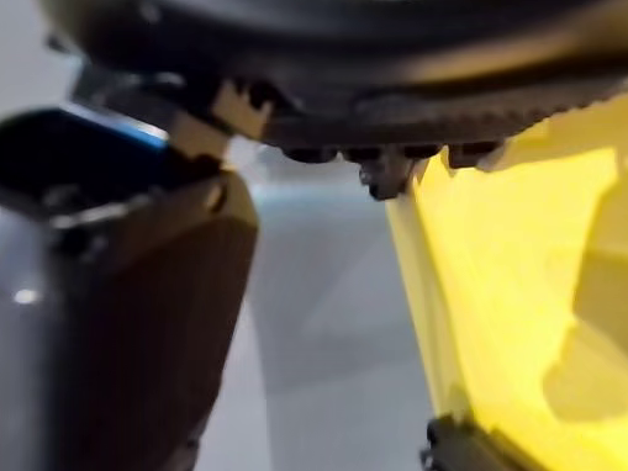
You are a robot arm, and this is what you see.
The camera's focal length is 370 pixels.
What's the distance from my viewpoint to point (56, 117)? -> 5.0 cm
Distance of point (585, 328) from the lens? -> 13.6 cm
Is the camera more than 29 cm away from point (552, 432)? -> no
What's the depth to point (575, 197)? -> 12.8 cm
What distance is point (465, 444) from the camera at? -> 18.4 cm
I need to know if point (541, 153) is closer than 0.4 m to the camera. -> yes
